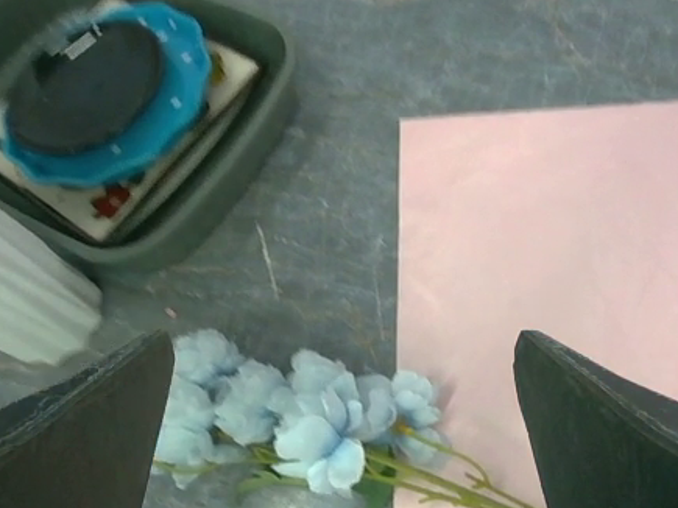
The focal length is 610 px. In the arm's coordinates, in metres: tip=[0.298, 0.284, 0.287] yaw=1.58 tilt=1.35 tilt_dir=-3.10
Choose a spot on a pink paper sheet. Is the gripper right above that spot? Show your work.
Pink paper sheet: pixel (672, 237)
Spot straight below the gripper: (415, 485)
Error right in the image ≈ 0.193 m
Error up in the image ≈ 0.163 m
Image right, in the arm's axes = (cos(yaw), sin(yaw)) = (cos(1.58), sin(1.58)) = (-0.009, 1.000)
Image up, in the arm's axes = (-sin(yaw), cos(yaw)) = (-1.000, -0.009)
Move = error right * image right + error up * image up = 0.193 * (-0.009, 1.000) + 0.163 * (-1.000, -0.009) = (-0.165, 0.192) m
New position = tip + move = (0.298, 0.284) + (-0.165, 0.192) = (0.133, 0.476) m
Length of the move = sqrt((-0.165)^2 + 0.192^2) = 0.253 m
Lined up (within 0.02 m)? 0.253 >= 0.02, so no
